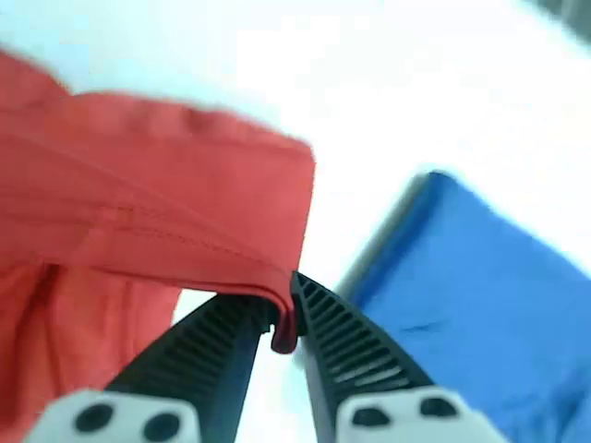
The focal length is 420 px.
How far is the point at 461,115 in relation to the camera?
0.245 meters

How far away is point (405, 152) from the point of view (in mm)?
235

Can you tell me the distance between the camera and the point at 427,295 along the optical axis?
222mm

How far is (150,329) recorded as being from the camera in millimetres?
190

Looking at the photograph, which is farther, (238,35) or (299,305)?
(238,35)

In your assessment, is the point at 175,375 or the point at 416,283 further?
the point at 416,283

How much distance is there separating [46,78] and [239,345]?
16.0 centimetres

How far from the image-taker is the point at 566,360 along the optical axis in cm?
25.9

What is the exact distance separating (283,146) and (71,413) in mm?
155

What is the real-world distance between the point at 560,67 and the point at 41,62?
29.2cm

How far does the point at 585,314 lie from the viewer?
0.864 feet

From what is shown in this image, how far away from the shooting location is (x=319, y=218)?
0.728 feet

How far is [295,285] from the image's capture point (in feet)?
0.407

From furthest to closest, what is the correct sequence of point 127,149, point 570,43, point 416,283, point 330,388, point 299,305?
point 570,43 → point 416,283 → point 127,149 → point 299,305 → point 330,388

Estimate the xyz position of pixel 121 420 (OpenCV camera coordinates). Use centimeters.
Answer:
(-2.8, 3.4, 7.0)

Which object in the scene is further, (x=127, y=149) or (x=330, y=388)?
(x=127, y=149)

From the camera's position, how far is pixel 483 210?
0.772ft

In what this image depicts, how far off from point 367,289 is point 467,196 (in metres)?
0.077

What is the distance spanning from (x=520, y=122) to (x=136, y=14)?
22.3cm

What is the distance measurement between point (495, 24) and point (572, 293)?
171 millimetres

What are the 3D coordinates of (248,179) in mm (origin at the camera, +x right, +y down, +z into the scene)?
(-19, -16, 193)

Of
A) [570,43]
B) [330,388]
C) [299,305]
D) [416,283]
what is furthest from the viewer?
[570,43]

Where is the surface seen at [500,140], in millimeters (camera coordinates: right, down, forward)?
(125, -44, 251)
